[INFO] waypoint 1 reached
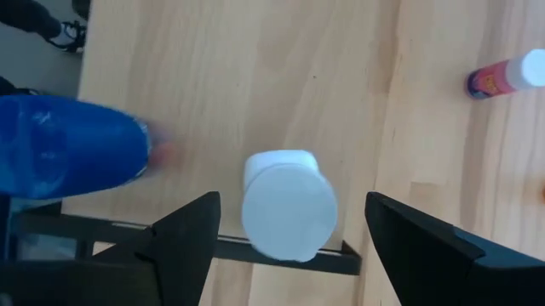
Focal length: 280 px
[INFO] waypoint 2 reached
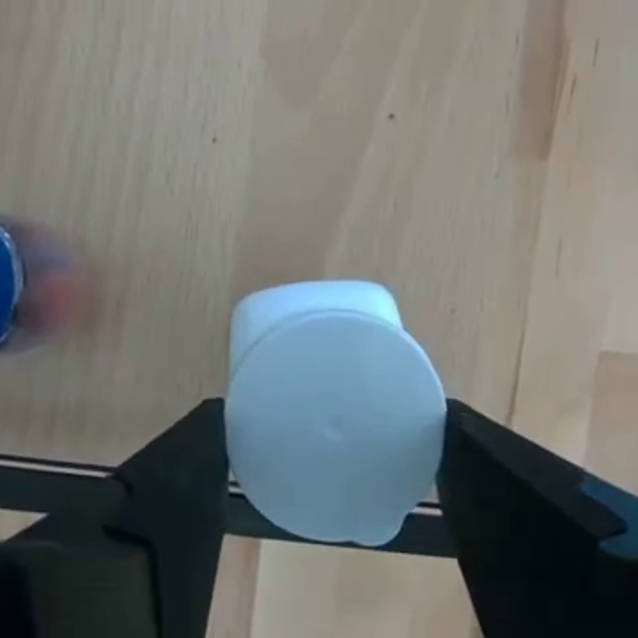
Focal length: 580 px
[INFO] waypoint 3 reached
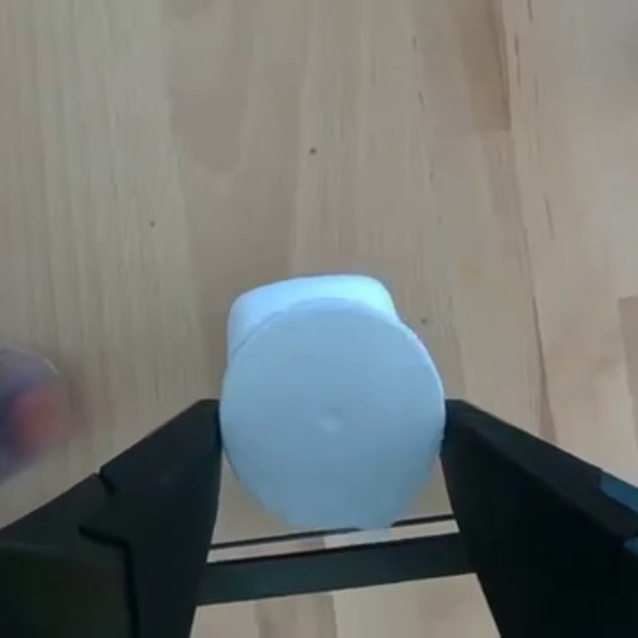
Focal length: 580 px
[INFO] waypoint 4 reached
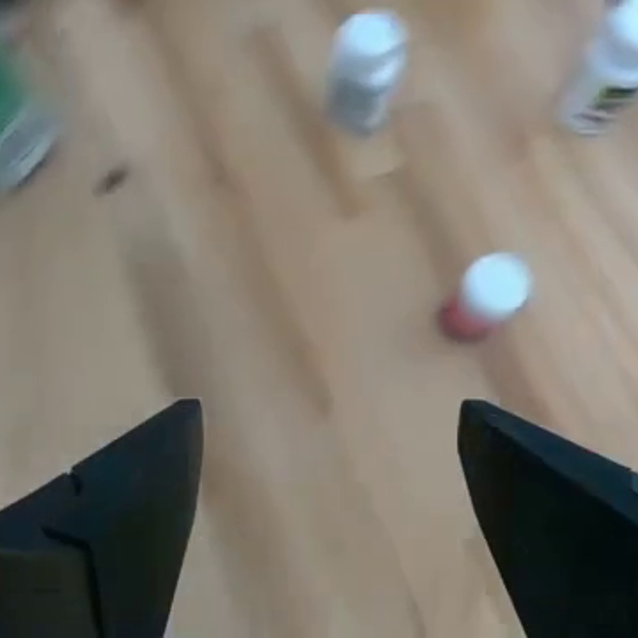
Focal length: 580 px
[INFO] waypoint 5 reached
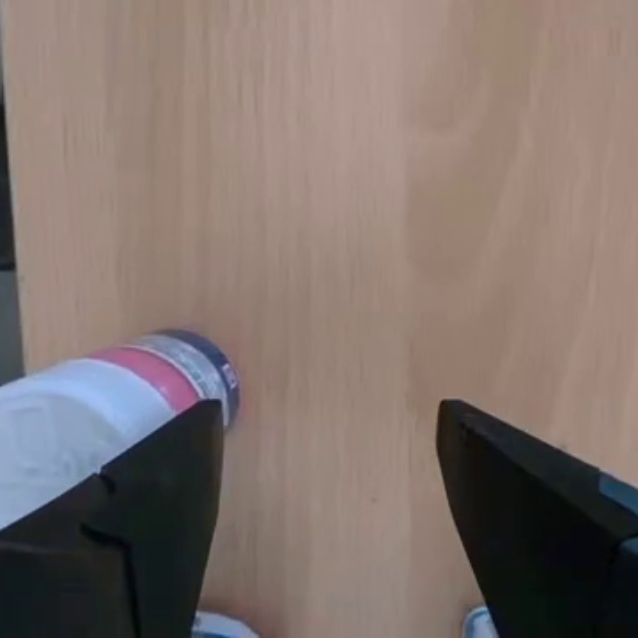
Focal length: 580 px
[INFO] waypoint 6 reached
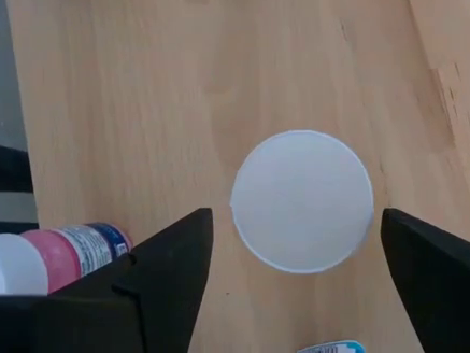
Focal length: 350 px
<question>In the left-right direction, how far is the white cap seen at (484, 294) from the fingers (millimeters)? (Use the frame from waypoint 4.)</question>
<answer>right: 111</answer>
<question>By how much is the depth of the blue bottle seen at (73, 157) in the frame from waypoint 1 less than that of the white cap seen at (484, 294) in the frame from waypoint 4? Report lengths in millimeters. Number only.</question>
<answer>252</answer>
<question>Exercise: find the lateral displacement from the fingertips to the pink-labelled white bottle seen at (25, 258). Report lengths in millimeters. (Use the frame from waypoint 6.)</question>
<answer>left: 96</answer>
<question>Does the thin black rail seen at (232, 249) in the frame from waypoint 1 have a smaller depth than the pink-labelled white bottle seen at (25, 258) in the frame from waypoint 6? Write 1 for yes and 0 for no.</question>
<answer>0</answer>
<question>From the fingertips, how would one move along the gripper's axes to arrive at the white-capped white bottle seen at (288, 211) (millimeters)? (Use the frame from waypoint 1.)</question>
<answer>left: 4 / down: 4 / back: 1</answer>
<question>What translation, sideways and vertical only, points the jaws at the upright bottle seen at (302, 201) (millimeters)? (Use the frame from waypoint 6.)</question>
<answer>left: 0 / up: 7</answer>
